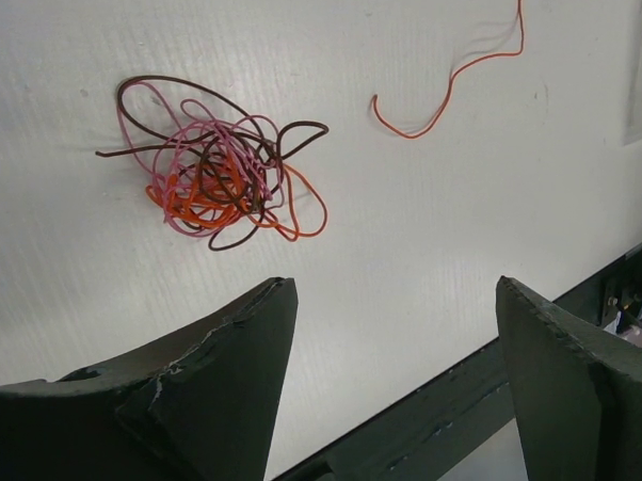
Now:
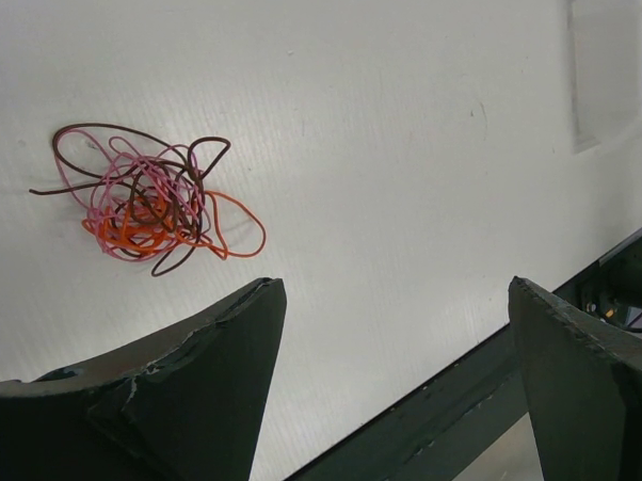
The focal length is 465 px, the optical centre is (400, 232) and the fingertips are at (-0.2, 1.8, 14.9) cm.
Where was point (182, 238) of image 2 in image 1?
[246, 212]
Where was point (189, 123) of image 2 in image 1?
[258, 83]
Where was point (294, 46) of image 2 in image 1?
[374, 6]
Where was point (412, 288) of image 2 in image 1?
[452, 274]
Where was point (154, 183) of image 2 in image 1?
[223, 152]
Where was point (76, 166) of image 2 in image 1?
[140, 124]
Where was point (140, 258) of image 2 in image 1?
[200, 231]
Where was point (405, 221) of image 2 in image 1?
[456, 205]
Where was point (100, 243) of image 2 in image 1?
[164, 214]
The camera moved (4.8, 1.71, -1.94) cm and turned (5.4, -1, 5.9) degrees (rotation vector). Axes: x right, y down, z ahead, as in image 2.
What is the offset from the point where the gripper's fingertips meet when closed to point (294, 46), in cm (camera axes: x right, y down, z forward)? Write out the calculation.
Match in image 1: (374, 6)
Lens distortion: small
With the camera's turn undone = (374, 6) rotated by (-5.4, 1, -5.9) degrees = (363, 61)
Shift in x = 363 − 294 = 69 px
Pixels from centre = 363 − 400 = -37 px
Depth = (focal length × move right − pixels from centre × move ahead) ÷ shift = (465 × 4.8 − (-37) × (-1.94)) ÷ 69 = (2232 − 71.78) ÷ 69 = 2160.22 ÷ 69 = 31.3 cm
Right of the camera = (x − centre x) × depth ÷ focal length = (294 − 400) × 31.3 ÷ 465 = -7.1 cm
Down from the camera = (y − centre y) × depth ÷ focal length = (46 − 232) × 31.3 ÷ 465 = -12.5 cm
Offset = (right, down, depth) − fingertips = (-7.1, -12.5, 31.3) − (-0.2, 1.8, 14.9) = (-6.9, -14.3, 16.4) cm
Between the fingers? no
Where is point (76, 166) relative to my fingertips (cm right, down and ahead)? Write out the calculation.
Match in image 1: (140, 124)
Lens distortion: small
With the camera's turn undone = (140, 124) rotated by (-5.4, 1, -5.9) degrees = (147, 196)
Shift in x = 147 − 76 = 71 px
Pixels from centre = 147 − 400 = -253 px
Depth = (focal length × move right − pixels from centre × move ahead) ÷ shift = (465 × 4.8 − (-253) × (-1.94)) ÷ 71 = (2232 − 490.82) ÷ 71 = 1741.18 ÷ 71 = 24.5 cm
Right of the camera ≈ -17.3 cm
Down from the camera ≈ -3.5 cm
Offset = (right, down, depth) − fingertips = (-17.3, -3.5, 24.5) − (-0.2, 1.8, 14.9) = (-17.1, -5.3, 9.6) cm
Between the fingers? no
